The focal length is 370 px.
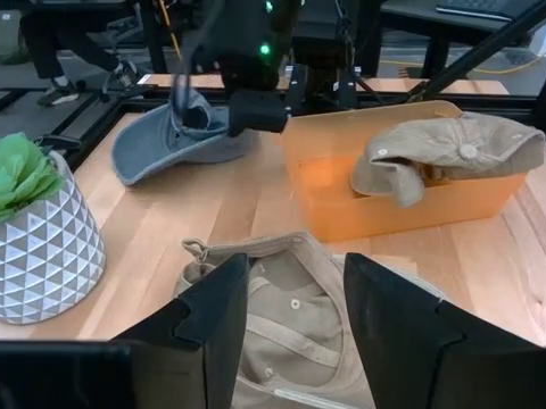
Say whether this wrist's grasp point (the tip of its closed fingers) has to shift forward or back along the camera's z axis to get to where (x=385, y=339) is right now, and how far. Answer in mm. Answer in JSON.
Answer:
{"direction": "back", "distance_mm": 31}

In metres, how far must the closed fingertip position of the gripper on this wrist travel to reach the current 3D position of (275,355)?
0.22

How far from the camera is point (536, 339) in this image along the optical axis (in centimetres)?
33.6

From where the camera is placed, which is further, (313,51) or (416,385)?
(313,51)

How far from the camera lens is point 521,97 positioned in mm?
673

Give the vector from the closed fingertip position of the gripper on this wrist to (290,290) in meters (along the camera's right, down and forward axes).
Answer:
(0.010, 0.064, 0.252)

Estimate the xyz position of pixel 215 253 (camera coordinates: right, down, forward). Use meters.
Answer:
(-0.058, 0.050, 0.370)

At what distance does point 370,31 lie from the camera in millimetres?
1124

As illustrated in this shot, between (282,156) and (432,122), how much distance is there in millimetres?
256

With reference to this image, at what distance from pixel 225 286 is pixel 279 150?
525mm

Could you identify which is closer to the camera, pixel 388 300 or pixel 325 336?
pixel 388 300

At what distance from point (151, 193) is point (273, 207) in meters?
0.18

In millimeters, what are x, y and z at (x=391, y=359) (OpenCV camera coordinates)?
(25, 32, 76)

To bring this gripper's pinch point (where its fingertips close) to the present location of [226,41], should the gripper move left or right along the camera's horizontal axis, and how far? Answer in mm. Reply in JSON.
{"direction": "left", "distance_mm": 50}

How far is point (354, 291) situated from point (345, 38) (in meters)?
0.54

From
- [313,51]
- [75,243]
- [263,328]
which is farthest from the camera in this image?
[313,51]

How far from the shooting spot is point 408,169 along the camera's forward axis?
1.144 ft

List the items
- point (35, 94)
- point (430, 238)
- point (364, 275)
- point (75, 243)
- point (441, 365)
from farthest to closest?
point (35, 94) → point (430, 238) → point (75, 243) → point (364, 275) → point (441, 365)

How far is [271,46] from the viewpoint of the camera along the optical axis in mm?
347

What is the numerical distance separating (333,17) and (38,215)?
1.520ft

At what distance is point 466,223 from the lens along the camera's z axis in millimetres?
457

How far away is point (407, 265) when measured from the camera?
40.6cm

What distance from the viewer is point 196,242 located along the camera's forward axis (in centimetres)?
37.7

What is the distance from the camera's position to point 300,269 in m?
0.38

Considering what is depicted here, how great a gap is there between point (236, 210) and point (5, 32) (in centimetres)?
381.8

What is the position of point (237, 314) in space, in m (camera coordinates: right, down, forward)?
(-0.008, 0.026, 0.086)

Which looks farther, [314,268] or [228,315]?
[314,268]
